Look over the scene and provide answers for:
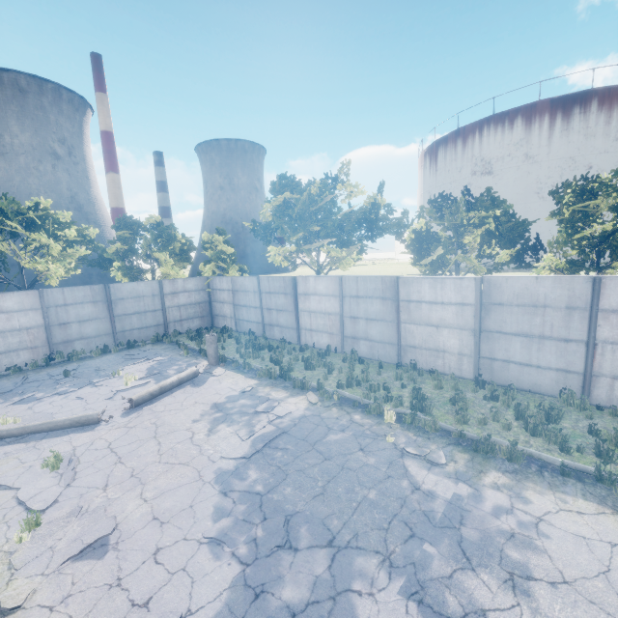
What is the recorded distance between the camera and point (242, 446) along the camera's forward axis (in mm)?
7742

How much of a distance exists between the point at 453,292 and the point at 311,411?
6.40 metres

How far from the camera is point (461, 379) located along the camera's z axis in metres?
11.2

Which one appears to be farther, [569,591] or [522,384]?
[522,384]

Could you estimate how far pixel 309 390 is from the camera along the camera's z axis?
430 inches

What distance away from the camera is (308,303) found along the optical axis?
15.9 meters

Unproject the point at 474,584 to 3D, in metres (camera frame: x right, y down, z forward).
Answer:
(2.31, 3.84, 4.31)

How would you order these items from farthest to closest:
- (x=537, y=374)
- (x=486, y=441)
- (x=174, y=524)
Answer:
(x=537, y=374)
(x=486, y=441)
(x=174, y=524)

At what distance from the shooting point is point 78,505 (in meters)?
6.00

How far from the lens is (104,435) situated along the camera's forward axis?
8664 mm

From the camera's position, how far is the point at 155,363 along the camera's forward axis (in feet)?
48.6

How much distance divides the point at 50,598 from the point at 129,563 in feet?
3.23

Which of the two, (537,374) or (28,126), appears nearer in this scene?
(537,374)

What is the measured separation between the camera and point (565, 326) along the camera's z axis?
29.9ft

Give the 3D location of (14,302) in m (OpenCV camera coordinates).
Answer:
(-13.95, -0.30, 14.62)

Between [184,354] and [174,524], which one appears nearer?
[174,524]

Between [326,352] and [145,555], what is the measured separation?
34.3ft

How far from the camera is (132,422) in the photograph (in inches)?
366

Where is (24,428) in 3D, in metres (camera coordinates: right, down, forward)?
(-8.05, 3.37, 8.74)

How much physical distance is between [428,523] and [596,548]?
242cm

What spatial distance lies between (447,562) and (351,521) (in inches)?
60.8

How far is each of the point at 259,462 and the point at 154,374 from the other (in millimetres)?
7988

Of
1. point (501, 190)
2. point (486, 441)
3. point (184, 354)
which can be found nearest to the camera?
point (486, 441)
